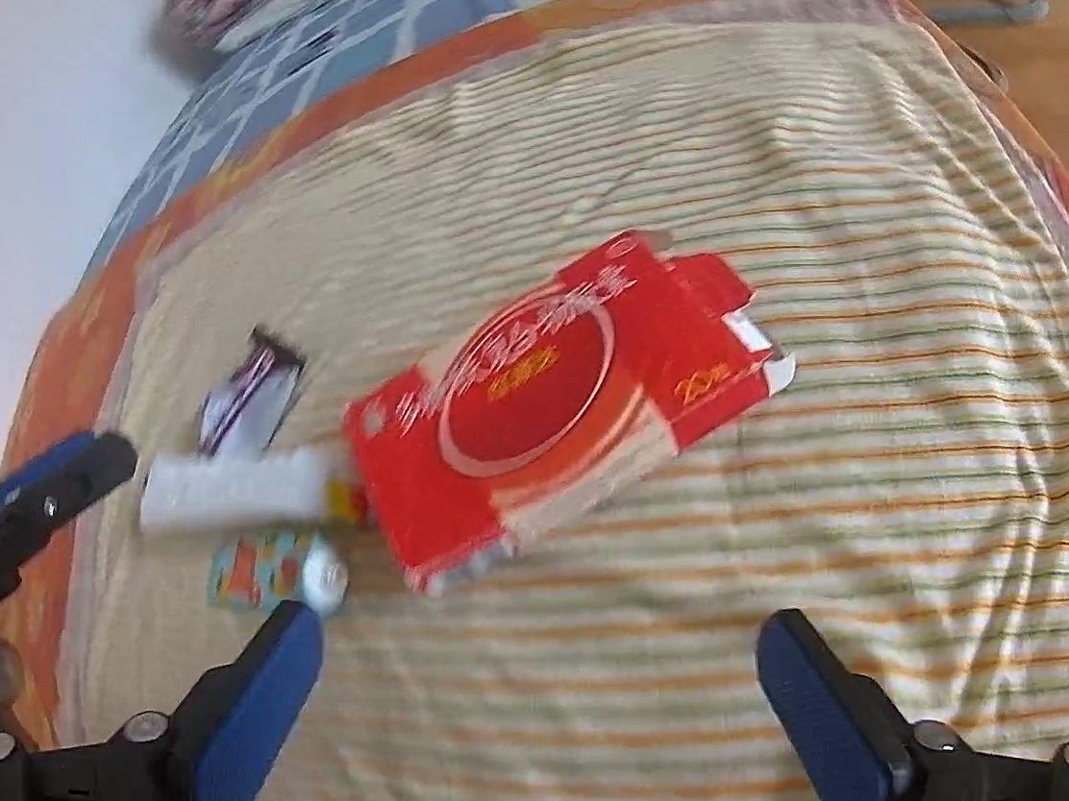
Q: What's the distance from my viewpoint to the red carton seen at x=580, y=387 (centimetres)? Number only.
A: 19.5
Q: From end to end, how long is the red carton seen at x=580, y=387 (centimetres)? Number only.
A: 15.4
